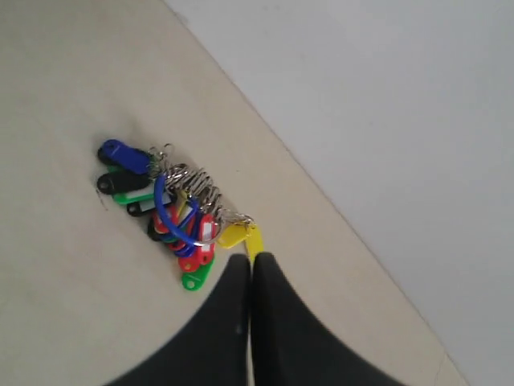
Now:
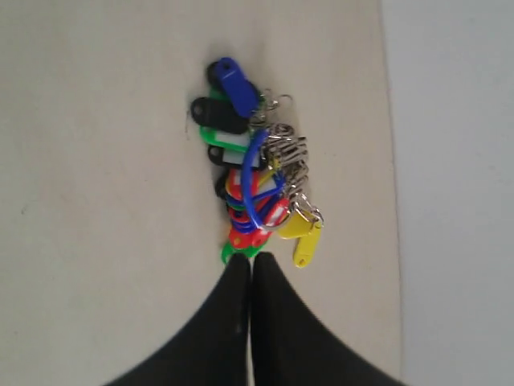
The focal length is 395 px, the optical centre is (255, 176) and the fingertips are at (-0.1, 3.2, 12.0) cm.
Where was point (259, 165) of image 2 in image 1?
[170, 200]
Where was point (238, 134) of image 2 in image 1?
[143, 187]
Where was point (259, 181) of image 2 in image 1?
[177, 212]
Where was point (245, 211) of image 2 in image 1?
[178, 238]
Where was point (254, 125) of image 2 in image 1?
[155, 176]
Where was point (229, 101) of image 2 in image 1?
[125, 168]
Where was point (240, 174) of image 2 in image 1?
[158, 214]
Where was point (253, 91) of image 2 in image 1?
[141, 153]
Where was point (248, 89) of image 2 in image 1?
[136, 153]
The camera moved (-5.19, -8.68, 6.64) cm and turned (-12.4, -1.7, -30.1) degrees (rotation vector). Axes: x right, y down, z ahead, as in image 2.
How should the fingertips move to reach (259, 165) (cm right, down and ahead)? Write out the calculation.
In image 1: (170, 200)
Lens distortion: small
Without the rotation = (170, 200) rotated by (12.4, 1.7, 30.1) degrees = (202, 74)
Shift in y = 74 - 165 = -91 px
Pixels from centre = 74 - 176 = -102 px
Depth = (focal length × move down - pixels from centre × move ahead) / shift = (395 × (-8.68) - (-102) × 6.64) / (-91) = (-3428.6 - (-677.28)) / (-91) = -2751.32 / (-91) = 30.2 cm
Right of the camera = (x - centre x) × depth / focal length = (259 - 255) × 30.2 / 395 = 0.3 cm
Down from the camera = (y - centre y) × depth / focal length = (165 - 176) × 30.2 / 395 = -0.8 cm
Offset = (right, down, depth) - fingertips = (0.3, -0.8, 30.2) - (-0.1, 3.2, 12.0) = (0.4, -4.0, 18.2) cm
Between the fingers? no
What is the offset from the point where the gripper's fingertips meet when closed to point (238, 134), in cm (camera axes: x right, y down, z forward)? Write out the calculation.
In image 1: (143, 187)
Lens distortion: small
Without the rotation = (143, 187) rotated by (12.4, 1.7, 30.1) degrees = (184, 48)
Shift in y = 48 - 134 = -86 px
Pixels from centre = 48 - 176 = -128 px
Depth = (focal length × move down - pixels from centre × move ahead) / shift = (395 × (-8.68) - (-128) × 6.64) / (-86) = (-3428.6 - (-849.92)) / (-86) = -2578.68 / (-86) = 30.0 cm
Right of the camera = (x - centre x) × depth / focal length = (238 - 255) × 30.0 / 395 = -1.3 cm
Down from the camera = (y - centre y) × depth / focal length = (134 - 176) × 30.0 / 395 = -3.2 cm
Offset = (right, down, depth) - fingertips = (-1.3, -3.2, 30.0) - (-0.1, 3.2, 12.0) = (-1.2, -6.4, 18.0) cm
Between the fingers? no
